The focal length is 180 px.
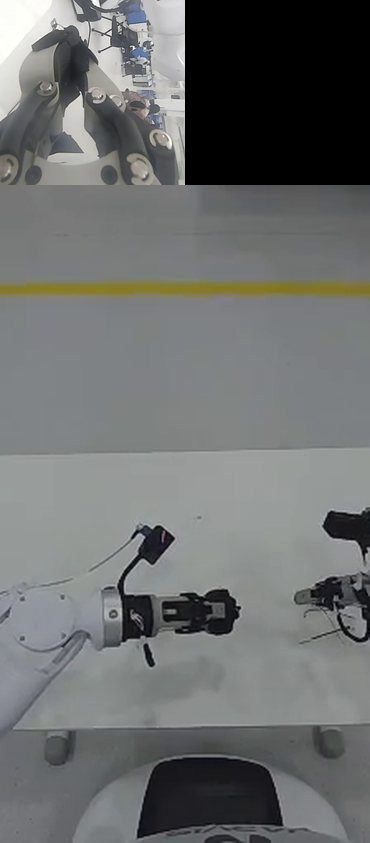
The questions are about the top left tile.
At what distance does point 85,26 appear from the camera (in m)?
2.803

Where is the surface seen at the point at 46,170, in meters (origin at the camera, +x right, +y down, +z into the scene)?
(-0.016, 0.025, 0.068)

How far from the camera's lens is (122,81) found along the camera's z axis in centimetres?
492.5

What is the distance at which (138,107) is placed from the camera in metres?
4.017

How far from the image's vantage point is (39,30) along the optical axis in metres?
1.543

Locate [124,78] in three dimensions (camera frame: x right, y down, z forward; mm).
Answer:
(862, -460, 5043)

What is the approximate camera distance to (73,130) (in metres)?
2.354

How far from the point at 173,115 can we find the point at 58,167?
18.995 ft

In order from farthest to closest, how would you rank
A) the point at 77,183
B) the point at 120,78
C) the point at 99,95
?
the point at 120,78
the point at 99,95
the point at 77,183

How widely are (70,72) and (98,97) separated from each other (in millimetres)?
38

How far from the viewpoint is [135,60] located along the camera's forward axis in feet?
15.604

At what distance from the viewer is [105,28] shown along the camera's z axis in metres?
3.842

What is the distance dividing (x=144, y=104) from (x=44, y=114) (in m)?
4.072

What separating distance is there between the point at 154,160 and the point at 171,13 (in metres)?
0.291

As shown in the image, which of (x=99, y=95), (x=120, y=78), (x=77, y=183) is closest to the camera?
(x=77, y=183)

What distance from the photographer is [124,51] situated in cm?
465.3

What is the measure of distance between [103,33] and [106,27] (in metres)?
0.249

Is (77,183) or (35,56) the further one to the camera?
(35,56)

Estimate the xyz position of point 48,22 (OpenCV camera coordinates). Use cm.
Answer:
(-46.3, -74.3, 169.9)

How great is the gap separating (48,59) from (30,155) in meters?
0.054

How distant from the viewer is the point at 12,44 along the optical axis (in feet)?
1.208

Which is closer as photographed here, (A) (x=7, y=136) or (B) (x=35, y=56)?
(A) (x=7, y=136)
